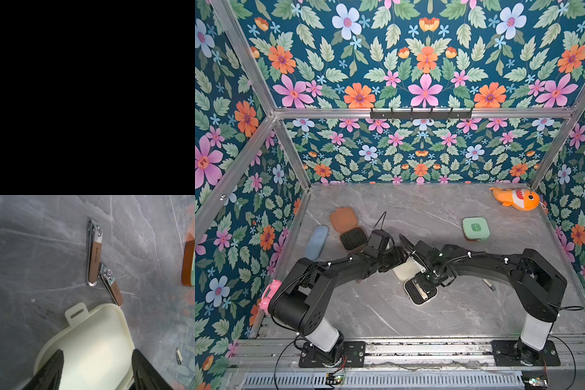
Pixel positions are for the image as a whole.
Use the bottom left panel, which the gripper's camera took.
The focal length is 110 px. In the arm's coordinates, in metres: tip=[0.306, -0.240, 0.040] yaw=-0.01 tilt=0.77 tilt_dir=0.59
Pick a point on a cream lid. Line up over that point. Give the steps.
Cream lid: at (92, 338)
Where the gripper would land: (84, 342)
Error right in the picture ≈ 0.011 m
Error up in the picture ≈ 0.001 m
Picture right, in the arm's axes = (cos(yaw), sin(yaw)) = (cos(-0.01), sin(-0.01)) = (1.000, -0.010)
Picture up, in the arm's axes = (-sin(yaw), cos(yaw)) = (0.010, 1.000)
Move = error right · picture right + error up · picture up = 0.011 · (1.000, -0.010) + 0.001 · (0.010, 1.000) = (0.011, 0.001) m
New position = tip + move = (0.306, -0.240) + (0.011, 0.001) = (0.317, -0.239) m
Length of the move = √(0.011² + 0.001²) = 0.011 m
Lined up already (within 0.02 m)? 0.011 < 0.02, so yes
